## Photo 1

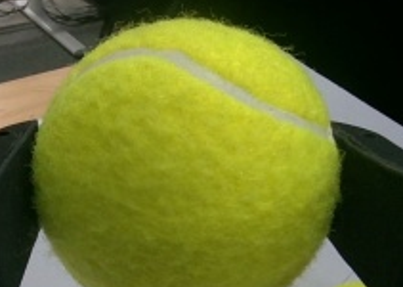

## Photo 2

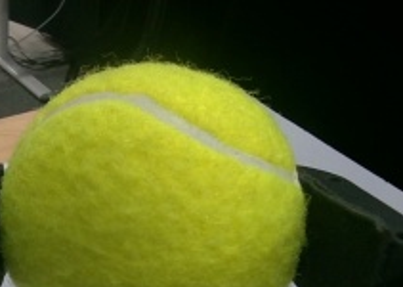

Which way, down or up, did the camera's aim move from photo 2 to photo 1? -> down
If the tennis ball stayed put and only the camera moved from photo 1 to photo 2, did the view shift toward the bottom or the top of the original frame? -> the top
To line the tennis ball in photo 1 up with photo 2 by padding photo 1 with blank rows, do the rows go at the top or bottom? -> top
